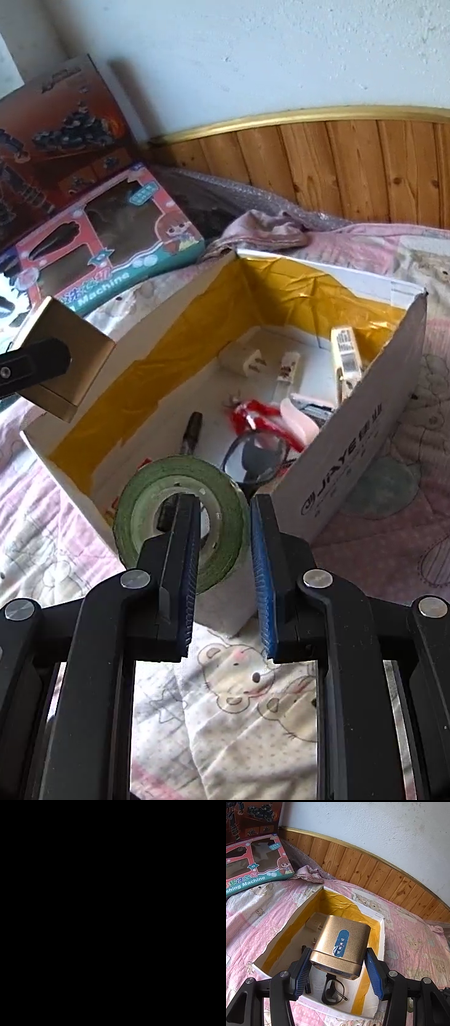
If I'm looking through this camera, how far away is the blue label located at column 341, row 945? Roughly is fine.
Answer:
105 mm
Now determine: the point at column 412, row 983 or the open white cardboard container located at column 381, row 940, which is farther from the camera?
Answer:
The open white cardboard container located at column 381, row 940
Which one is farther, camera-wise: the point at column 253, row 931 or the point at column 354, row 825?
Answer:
The point at column 354, row 825
